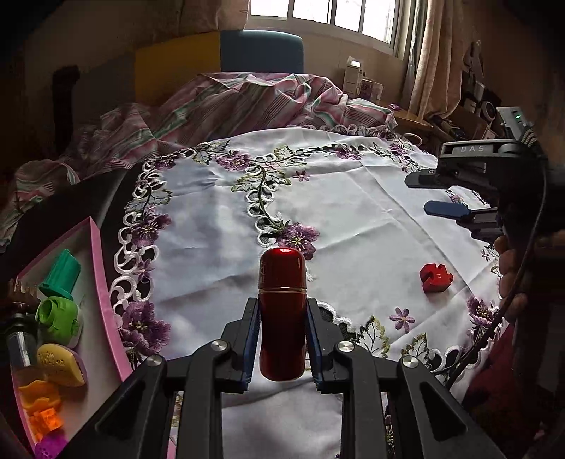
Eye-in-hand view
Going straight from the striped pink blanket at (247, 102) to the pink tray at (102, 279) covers 21.7 inches.
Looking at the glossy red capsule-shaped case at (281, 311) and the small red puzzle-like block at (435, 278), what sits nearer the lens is the glossy red capsule-shaped case.
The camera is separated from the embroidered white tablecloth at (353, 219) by 11.2 inches.
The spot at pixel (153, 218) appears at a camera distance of 10.0 inches.
